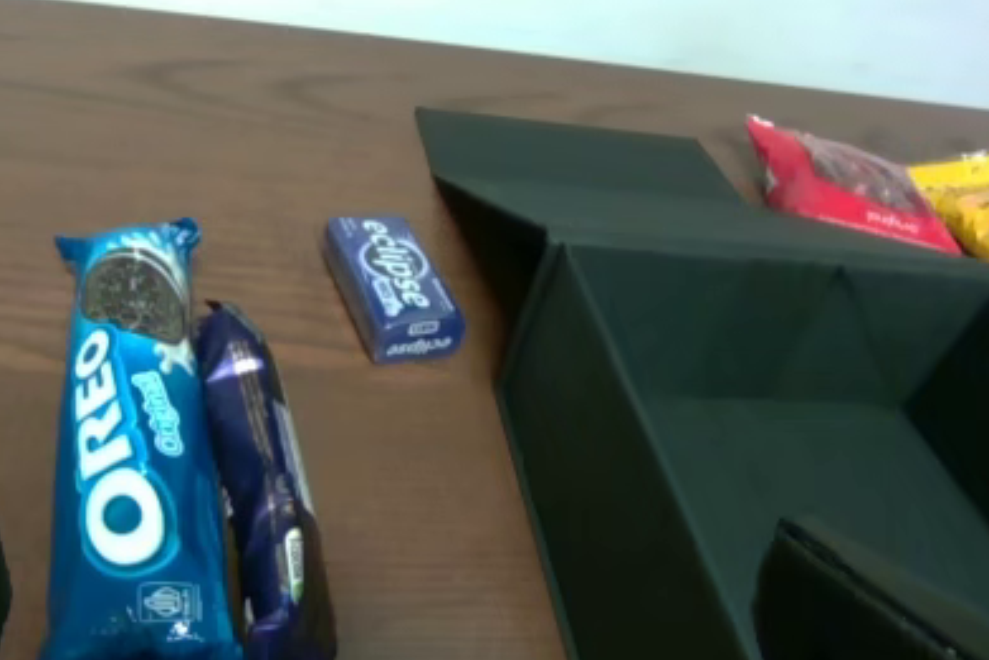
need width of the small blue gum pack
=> 1.6 inches
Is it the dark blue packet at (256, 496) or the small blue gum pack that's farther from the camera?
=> the small blue gum pack
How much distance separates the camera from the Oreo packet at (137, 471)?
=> 9.3 inches
